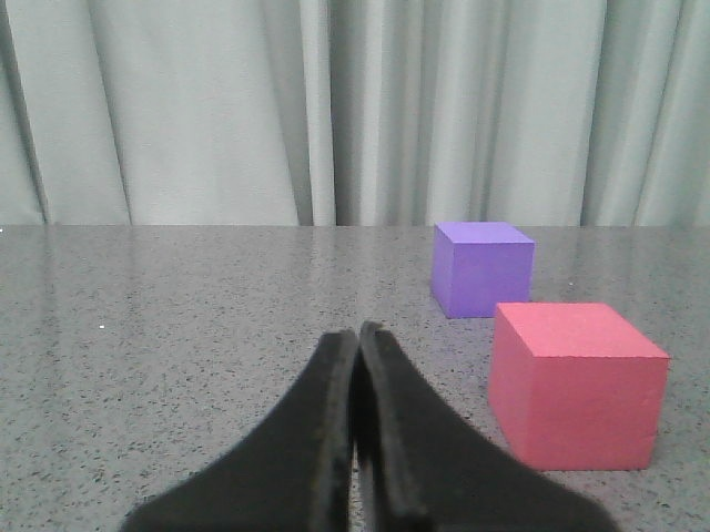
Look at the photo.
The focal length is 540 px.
[INFO] the point at (74, 344) depth value: 14.2 in
[INFO] distance from camera to the point at (288, 374): 12.9 in
[INFO] distance from the point at (342, 426) to the point at (371, 306): 13.6 in
